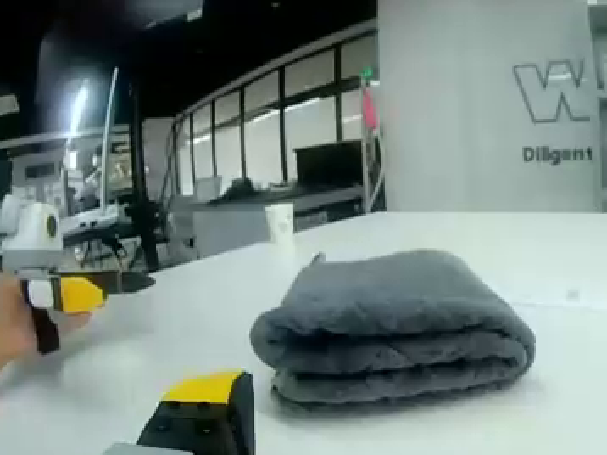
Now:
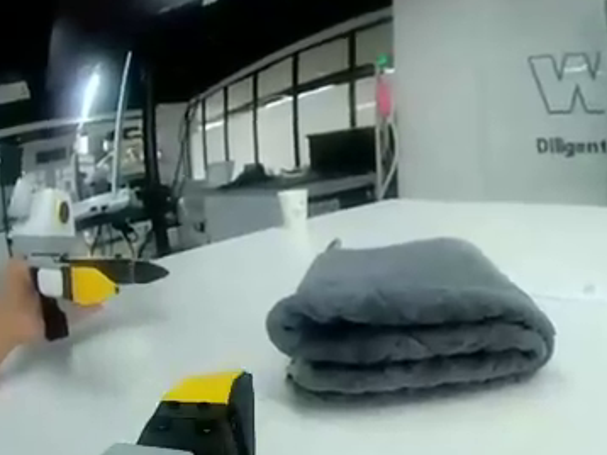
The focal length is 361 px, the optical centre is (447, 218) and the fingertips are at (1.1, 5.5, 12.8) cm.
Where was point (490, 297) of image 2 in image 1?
[469, 307]
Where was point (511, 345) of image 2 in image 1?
[491, 353]
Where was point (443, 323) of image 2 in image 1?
[422, 333]
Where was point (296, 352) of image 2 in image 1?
[280, 364]
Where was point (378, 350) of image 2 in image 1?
[360, 361]
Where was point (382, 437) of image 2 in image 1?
[365, 445]
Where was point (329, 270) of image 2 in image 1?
[313, 283]
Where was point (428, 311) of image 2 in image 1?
[407, 321]
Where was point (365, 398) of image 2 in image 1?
[347, 408]
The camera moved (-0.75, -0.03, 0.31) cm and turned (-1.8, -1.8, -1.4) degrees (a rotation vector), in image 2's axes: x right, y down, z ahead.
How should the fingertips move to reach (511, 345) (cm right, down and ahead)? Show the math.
In image 1: (491, 353)
Lens distortion: too large to triangulate
Depth ≈ 21.7 cm
Right of the camera ≈ 4.1 cm
Down from the camera ≈ 8.1 cm
Offset = (right, down, depth) - fingertips = (4.1, 8.1, 21.7) - (1.1, 5.5, 12.8) = (3.0, 2.6, 8.9) cm
Between the fingers? no
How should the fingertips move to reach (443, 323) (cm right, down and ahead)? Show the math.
In image 1: (422, 333)
Lens distortion: too large to triangulate
Depth ≈ 21.5 cm
Right of the camera ≈ -0.2 cm
Down from the camera ≈ 6.5 cm
Offset = (right, down, depth) - fingertips = (-0.2, 6.5, 21.5) - (1.1, 5.5, 12.8) = (-1.3, 1.0, 8.7) cm
Between the fingers? no
